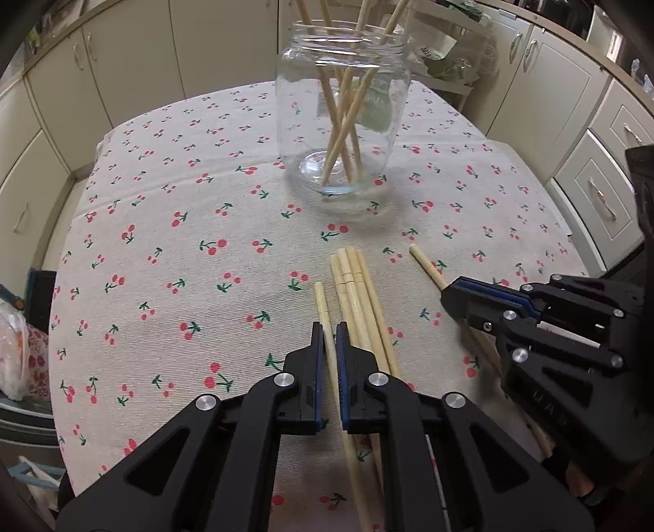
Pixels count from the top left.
[request] How far from the camera would you say the cherry-print tabletop located at 164,244 is? (in mm)
Answer "NOT_FOUND" if you can't see it.
[reply] 149
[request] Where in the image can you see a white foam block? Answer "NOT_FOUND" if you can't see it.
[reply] NOT_FOUND
[request] Which is more close to camera, the spot at pixel 459,182 or the spot at pixel 162,267?
[reply] spot at pixel 162,267
[request] Point to a single chopstick. Answer "NOT_FOUND" if you can't see it.
[reply] 322,305
[request] Report the depth value at the spot at pixel 338,107. (in mm)
[reply] 124
